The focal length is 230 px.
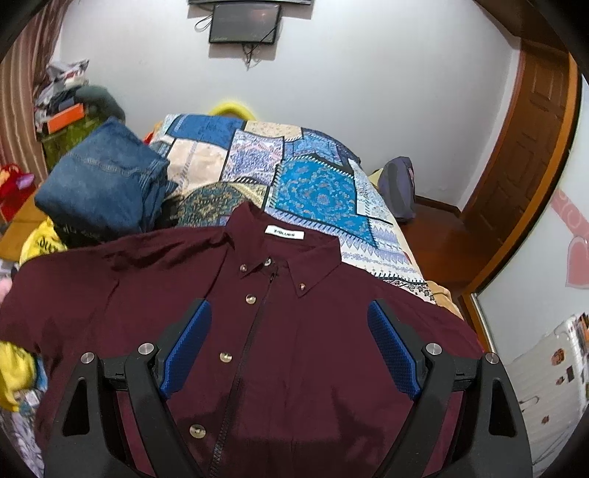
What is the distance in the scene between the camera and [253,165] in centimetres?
60.4

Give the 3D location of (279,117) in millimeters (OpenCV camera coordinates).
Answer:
(-45, -803, 1264)

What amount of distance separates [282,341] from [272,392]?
6.3cm

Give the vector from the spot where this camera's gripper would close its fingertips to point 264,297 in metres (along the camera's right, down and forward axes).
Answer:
(-0.030, 0.031, 0.151)

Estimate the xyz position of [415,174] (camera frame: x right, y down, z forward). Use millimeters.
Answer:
(1021, -557, 1519)

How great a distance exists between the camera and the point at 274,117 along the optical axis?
4.158 ft

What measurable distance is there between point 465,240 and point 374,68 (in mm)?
1500

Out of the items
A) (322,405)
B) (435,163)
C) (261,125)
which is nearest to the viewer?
(322,405)

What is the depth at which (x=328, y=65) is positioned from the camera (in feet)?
3.32

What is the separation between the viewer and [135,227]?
0.886 ft

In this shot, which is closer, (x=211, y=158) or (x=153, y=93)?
(x=211, y=158)

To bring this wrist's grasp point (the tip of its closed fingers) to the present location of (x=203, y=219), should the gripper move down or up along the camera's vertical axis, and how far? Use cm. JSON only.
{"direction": "up", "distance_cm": 8.2}

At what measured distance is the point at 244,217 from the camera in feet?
1.05

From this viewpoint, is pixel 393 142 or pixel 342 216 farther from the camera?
pixel 393 142

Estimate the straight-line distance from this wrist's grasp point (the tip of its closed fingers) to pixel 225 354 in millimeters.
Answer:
121

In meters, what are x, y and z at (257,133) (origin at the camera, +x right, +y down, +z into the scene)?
(-0.098, -0.372, 0.691)

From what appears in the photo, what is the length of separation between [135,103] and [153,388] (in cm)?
174.8

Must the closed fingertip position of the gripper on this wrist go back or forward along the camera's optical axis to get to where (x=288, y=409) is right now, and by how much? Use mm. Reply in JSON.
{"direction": "forward", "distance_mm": 42}

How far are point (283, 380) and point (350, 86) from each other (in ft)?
4.88

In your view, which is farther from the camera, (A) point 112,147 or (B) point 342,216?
(B) point 342,216

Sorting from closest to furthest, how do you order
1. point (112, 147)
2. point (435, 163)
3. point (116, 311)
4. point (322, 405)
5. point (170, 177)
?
point (322, 405) < point (116, 311) < point (112, 147) < point (170, 177) < point (435, 163)

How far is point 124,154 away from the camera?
1.100 feet

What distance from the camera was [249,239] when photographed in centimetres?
30.9

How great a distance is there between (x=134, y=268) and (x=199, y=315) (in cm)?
25.8

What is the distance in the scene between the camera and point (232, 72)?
1.04 metres

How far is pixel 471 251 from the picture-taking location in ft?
4.51

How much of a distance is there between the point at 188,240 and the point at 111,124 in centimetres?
34.5
